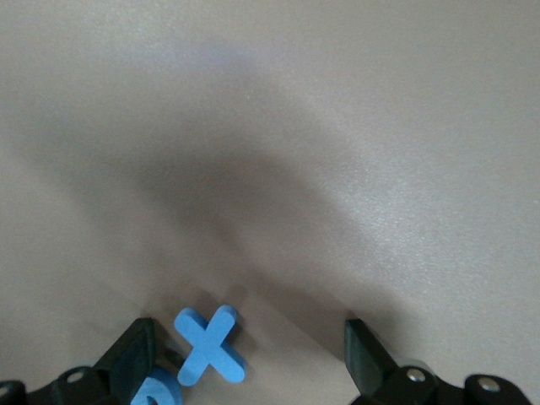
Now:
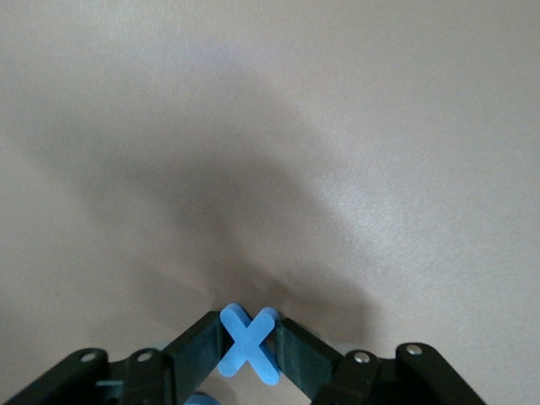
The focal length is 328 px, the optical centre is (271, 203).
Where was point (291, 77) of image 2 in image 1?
[230, 29]
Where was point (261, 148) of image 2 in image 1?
[201, 107]
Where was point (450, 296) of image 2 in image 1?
[408, 259]
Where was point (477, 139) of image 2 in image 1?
[430, 90]
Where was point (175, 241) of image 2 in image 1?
[116, 210]
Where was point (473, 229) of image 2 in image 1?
[430, 187]
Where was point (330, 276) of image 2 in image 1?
[279, 242]
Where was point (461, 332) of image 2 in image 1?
[420, 296]
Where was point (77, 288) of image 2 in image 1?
[15, 265]
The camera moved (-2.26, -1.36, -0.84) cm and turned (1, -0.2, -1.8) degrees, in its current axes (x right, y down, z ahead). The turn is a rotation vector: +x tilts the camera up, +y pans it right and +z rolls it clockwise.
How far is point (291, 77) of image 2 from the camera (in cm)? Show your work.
In image 1: (230, 29)
Lens distortion: small
Corrected for the turn = (230, 29) rotated by (-1, 0.2, 1.8) degrees = (237, 35)
Parallax in x = 237 - 291 = -54 px
Pixels from centre = 237 - 271 = -34 px
Depth = (focal length * move right - pixels from centre * move ahead) / parallax = (328 * (-2.26) - (-34) * (-0.84)) / (-54) = (-741.28 - 28.56) / (-54) = -769.84 / (-54) = 14.3 cm
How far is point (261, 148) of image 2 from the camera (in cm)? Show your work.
In image 1: (201, 107)
Lens distortion: small
Corrected for the turn = (201, 107) rotated by (-1, 0.2, 1.8) degrees = (205, 111)
Parallax in x = 205 - 261 = -56 px
Pixels from centre = 205 - 271 = -66 px
Depth = (focal length * move right - pixels from centre * move ahead) / parallax = (328 * (-2.26) - (-66) * (-0.84)) / (-56) = (-741.28 - 55.44) / (-56) = -796.72 / (-56) = 14.2 cm
